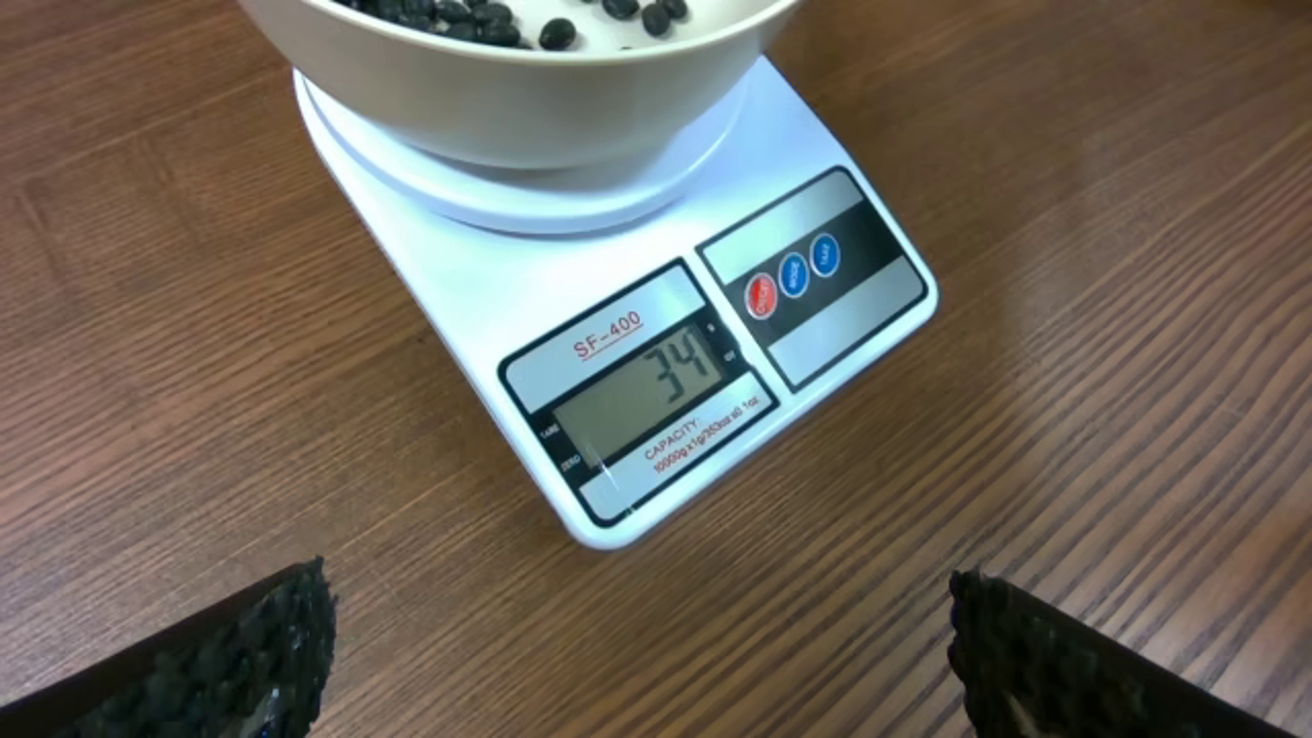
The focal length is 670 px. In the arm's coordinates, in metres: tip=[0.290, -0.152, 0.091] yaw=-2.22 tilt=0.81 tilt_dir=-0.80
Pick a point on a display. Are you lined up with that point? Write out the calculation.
Display: at (671, 372)
Going straight down, the gripper lands at: (594, 607)
Error right in the picture ≈ 0.018 m
Error up in the picture ≈ 0.067 m
Picture right, in the arm's axes = (cos(yaw), sin(yaw)) = (cos(-2.22), sin(-2.22)) = (-0.605, -0.797)
Picture up, in the arm's axes = (-sin(yaw), cos(yaw)) = (0.797, -0.605)
Move = error right · picture right + error up · picture up = 0.018 · (-0.605, -0.797) + 0.067 · (0.797, -0.605) = (0.043, -0.055) m
Target = tip + move = (0.290, -0.152) + (0.043, -0.055) = (0.333, -0.207) m
Distance to move = √(0.043² + (-0.055)²) = 0.070 m
Lined up (within 0.02 m)? 0.070 ≥ 0.02, so no
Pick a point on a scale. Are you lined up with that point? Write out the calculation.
Scale: at (663, 290)
Going straight down, the gripper lands at: (594, 607)
Error right in the picture ≈ 0.015 m
Error up in the picture ≈ 0.092 m
Picture right, in the arm's axes = (cos(yaw), sin(yaw)) = (cos(-2.22), sin(-2.22)) = (-0.605, -0.797)
Picture up, in the arm's axes = (-sin(yaw), cos(yaw)) = (0.797, -0.605)
Move = error right · picture right + error up · picture up = 0.015 · (-0.605, -0.797) + 0.092 · (0.797, -0.605) = (0.064, -0.068) m
Target = tip + move = (0.290, -0.152) + (0.064, -0.068) = (0.354, -0.220) m
Distance to move = √(0.064² + (-0.068)²) = 0.093 m
Lined up (within 0.02 m)? 0.093 ≥ 0.02, so no
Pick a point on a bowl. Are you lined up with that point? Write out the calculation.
Bowl: at (517, 109)
Going straight down, the gripper lands at: (594, 607)
Error right in the picture ≈ -0.027 m
Error up in the picture ≈ 0.097 m
Picture right, in the arm's axes = (cos(yaw), sin(yaw)) = (cos(-2.22), sin(-2.22)) = (-0.605, -0.797)
Picture up, in the arm's axes = (-sin(yaw), cos(yaw)) = (0.797, -0.605)
Move = error right · picture right + error up · picture up = -0.027 · (-0.605, -0.797) + 0.097 · (0.797, -0.605) = (0.094, -0.037) m
Target = tip + move = (0.290, -0.152) + (0.094, -0.037) = (0.384, -0.189) m
Distance to move = √(0.094² + (-0.037)²) = 0.101 m
Lined up (within 0.02 m)? 0.101 ≥ 0.02, so no
